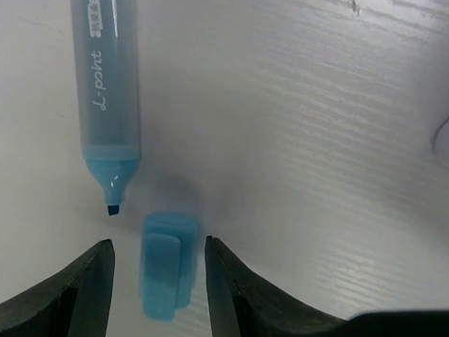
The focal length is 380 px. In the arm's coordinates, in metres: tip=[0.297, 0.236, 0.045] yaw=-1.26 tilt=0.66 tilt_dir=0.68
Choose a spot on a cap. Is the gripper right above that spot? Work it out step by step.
Cap: pixel (168, 242)
Going straight down, the gripper lands at: (161, 243)
Error right in the picture: about 0.003 m
Error up in the picture: about 0.001 m
Picture right, in the arm's axes = (cos(yaw), sin(yaw)) = (cos(-1.26), sin(-1.26)) = (0.306, -0.952)
Picture up, in the arm's axes = (-sin(yaw), cos(yaw)) = (0.952, 0.306)
Move = error right * picture right + error up * picture up = 0.003 * (0.306, -0.952) + 0.001 * (0.952, 0.306) = (0.002, -0.003) m
New position = tip + move = (0.297, 0.236) + (0.002, -0.003) = (0.299, 0.233) m
Distance to move = sqrt(0.002^2 + (-0.003)^2) = 0.004 m
Lined up (within 0.02 m)? 0.004 < 0.02, so yes
